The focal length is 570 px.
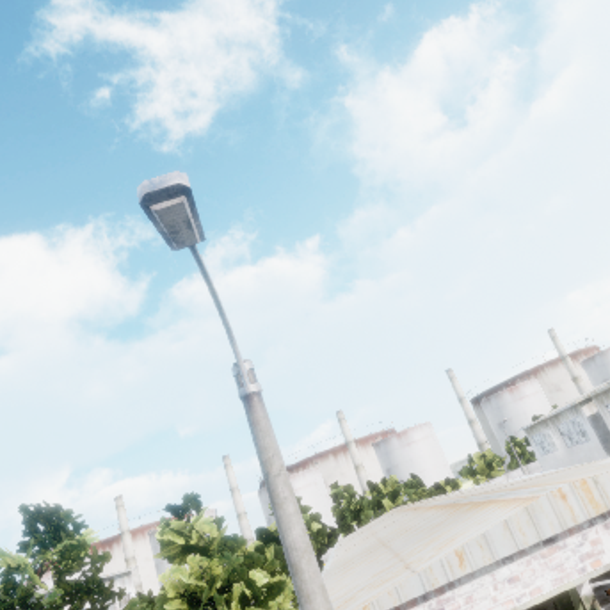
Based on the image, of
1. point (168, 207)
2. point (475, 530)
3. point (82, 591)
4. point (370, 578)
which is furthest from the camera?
point (370, 578)

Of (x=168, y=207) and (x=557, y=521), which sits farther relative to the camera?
(x=557, y=521)

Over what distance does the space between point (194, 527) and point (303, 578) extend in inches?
803

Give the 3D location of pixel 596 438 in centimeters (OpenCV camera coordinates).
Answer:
(2354, 1057, 4498)

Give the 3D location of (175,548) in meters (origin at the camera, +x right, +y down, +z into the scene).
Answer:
(-5.35, 10.19, 25.76)

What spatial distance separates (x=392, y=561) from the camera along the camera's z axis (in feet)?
54.4

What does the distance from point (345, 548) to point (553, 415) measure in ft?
85.0

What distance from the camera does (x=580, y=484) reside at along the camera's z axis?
1236cm

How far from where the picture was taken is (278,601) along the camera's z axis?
2944cm

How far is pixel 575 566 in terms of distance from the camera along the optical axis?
1210cm

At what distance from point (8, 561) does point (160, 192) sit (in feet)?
30.8

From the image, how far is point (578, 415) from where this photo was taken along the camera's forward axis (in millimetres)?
46625

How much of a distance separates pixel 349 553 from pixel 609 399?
77.0 feet

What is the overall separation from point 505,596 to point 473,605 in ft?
2.28

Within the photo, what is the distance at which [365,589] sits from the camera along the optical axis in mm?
14172

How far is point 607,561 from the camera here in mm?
12075

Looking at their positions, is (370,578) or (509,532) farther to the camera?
(370,578)

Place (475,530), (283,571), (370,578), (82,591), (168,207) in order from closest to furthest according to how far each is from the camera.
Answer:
(168,207) < (82,591) < (475,530) < (370,578) < (283,571)

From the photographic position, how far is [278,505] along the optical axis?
656 centimetres

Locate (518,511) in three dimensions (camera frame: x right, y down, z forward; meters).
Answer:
(4.63, 4.37, 12.31)

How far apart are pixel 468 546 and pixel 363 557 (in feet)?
38.9

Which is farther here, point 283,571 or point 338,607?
point 283,571

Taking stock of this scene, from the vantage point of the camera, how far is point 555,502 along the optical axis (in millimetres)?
12294
